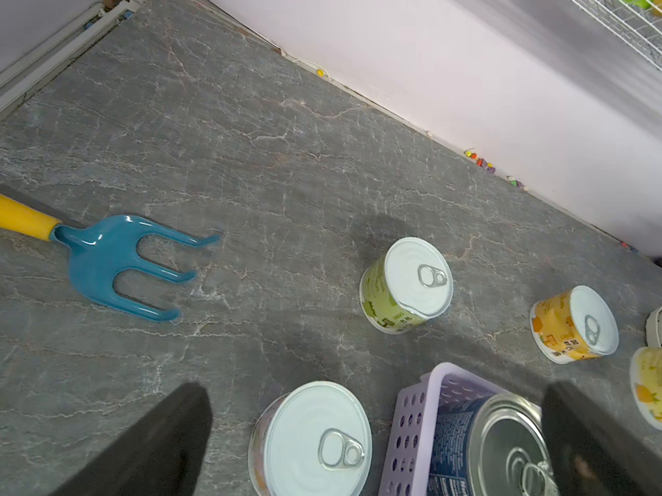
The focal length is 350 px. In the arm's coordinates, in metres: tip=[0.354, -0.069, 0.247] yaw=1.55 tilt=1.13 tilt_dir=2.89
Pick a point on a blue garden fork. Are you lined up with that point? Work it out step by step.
Blue garden fork: at (103, 246)
Where the gripper would land if lowered vertically: (236, 441)
Gap right in the picture ~ -0.132 m
Gap up in the picture ~ 0.122 m
Picture right, in the arm's axes = (cos(yaw), sin(yaw)) = (cos(1.55), sin(1.55)) = (0.021, 1.000)
Picture up, in the arm's axes = (-sin(yaw), cos(yaw)) = (-1.000, 0.021)
Move = gap right * picture right + gap up * picture up = -0.132 * (0.021, 1.000) + 0.122 * (-1.000, 0.021) = (-0.125, -0.129) m
Target = tip + move = (0.354, -0.069) + (-0.125, -0.129) = (0.229, -0.198) m
Length of the move = sqrt((-0.125)**2 + (-0.129)**2) = 0.180 m
Lined up (within 0.02 m)? 0.180 >= 0.02, so no
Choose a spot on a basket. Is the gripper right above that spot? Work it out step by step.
Basket: at (450, 384)
Where the gripper would land if lowered vertically: (236, 441)
Gap right in the picture ~ 0.154 m
Gap up in the picture ~ 0.036 m
Picture right, in the arm's axes = (cos(yaw), sin(yaw)) = (cos(1.55), sin(1.55)) = (0.021, 1.000)
Picture up, in the arm's axes = (-sin(yaw), cos(yaw)) = (-1.000, 0.021)
Move = gap right * picture right + gap up * picture up = 0.154 * (0.021, 1.000) + 0.036 * (-1.000, 0.021) = (-0.033, 0.155) m
Target = tip + move = (0.354, -0.069) + (-0.033, 0.155) = (0.321, 0.086) m
Length of the move = sqrt((-0.033)**2 + 0.155**2) = 0.158 m
Lined up (within 0.02 m)? 0.158 >= 0.02, so no
